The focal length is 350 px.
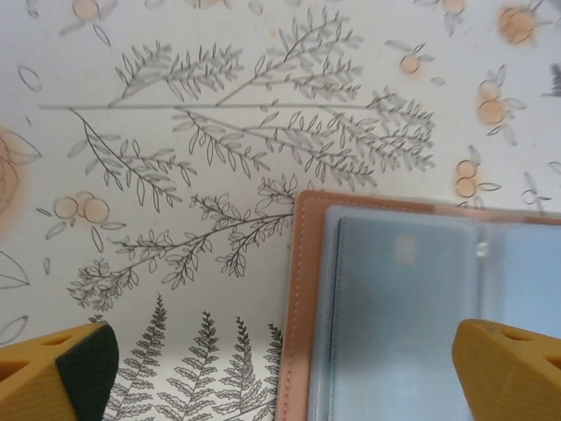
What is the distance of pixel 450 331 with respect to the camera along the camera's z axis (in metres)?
0.144

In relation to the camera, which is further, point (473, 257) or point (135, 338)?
point (473, 257)

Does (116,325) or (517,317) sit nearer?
(116,325)

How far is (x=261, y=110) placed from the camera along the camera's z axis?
13.9cm

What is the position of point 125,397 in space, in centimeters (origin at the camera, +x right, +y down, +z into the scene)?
(-5.5, 6.8, 12.5)

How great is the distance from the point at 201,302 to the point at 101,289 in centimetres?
3.7

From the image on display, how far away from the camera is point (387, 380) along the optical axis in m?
0.139

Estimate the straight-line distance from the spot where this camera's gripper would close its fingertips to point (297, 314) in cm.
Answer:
4.2

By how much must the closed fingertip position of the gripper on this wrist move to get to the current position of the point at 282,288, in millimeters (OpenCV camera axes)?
(0, -4, 42)

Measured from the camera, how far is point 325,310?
13.7 cm

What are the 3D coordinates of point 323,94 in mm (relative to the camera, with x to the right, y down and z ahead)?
(19, -48, 143)

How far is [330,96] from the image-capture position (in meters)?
0.143

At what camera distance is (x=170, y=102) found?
134mm

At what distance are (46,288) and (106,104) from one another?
0.071m

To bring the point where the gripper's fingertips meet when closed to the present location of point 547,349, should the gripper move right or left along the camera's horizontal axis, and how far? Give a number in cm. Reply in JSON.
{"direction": "right", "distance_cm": 5.4}

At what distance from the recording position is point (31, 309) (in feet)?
0.401

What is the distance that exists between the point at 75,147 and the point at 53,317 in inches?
2.45

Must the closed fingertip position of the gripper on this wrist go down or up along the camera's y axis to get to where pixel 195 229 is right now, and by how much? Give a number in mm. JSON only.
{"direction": "up", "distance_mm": 28}

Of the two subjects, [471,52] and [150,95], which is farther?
[471,52]

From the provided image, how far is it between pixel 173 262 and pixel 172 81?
0.070m

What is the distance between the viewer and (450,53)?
0.501 ft

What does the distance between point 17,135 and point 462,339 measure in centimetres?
16.0

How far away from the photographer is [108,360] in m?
0.091

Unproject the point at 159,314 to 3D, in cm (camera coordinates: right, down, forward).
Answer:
(-4.4, 3.9, 12.8)

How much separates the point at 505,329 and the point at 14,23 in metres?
0.187
